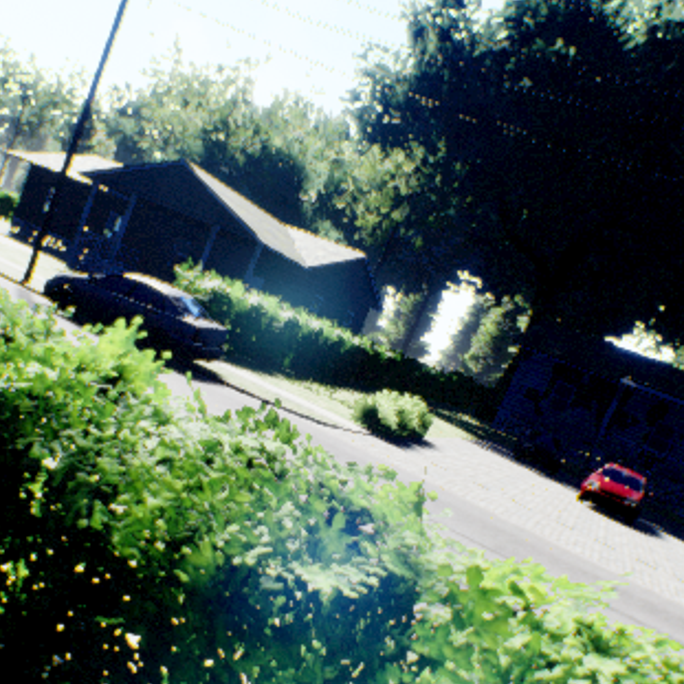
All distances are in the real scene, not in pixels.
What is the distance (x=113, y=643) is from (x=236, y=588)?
1.77 ft

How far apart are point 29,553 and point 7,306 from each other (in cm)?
159

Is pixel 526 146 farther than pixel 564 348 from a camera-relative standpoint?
Yes

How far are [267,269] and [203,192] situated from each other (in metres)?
5.64

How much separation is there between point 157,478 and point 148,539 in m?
0.22

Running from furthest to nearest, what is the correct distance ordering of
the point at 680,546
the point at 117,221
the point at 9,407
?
the point at 117,221
the point at 680,546
the point at 9,407

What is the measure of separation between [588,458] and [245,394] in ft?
63.1

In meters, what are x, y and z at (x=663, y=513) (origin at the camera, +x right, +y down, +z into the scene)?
(16.56, 9.03, 36.53)

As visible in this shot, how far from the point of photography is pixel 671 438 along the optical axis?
34.2 meters

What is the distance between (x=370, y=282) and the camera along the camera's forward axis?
43.4 m

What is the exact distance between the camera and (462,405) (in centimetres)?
6260

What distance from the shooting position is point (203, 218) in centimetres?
3275

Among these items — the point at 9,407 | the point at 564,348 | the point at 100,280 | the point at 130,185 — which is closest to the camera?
the point at 9,407

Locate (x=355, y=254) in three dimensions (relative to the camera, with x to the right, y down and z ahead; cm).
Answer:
(62, -475, 4026)

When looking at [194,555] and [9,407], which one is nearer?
[194,555]

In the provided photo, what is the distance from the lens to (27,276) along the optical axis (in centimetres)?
1998

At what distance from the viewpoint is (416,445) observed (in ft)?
70.2

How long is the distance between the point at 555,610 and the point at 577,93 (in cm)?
4904

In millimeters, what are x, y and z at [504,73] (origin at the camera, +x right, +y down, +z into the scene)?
(11144, -18360, 51759)

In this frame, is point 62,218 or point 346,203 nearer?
point 62,218

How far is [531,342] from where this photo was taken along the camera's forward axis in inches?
1448

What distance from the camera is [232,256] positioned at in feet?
124

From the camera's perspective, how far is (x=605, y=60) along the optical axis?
44.7 m
